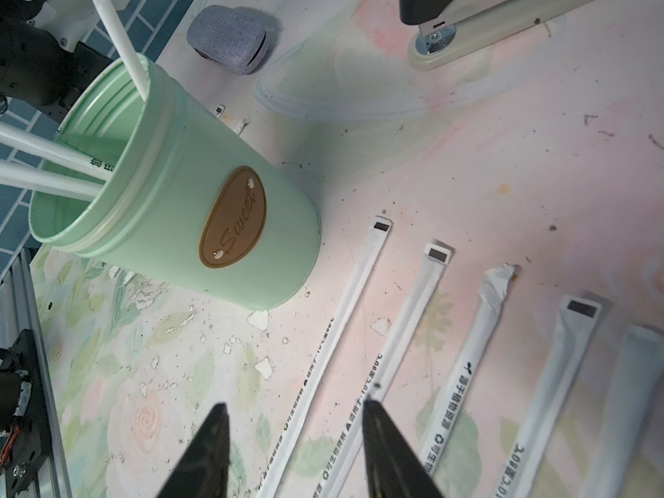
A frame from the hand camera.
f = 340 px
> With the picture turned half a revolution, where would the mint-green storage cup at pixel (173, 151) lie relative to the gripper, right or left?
right
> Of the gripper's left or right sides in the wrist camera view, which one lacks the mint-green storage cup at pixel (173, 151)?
right
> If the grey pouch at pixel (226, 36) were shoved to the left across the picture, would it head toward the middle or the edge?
the edge
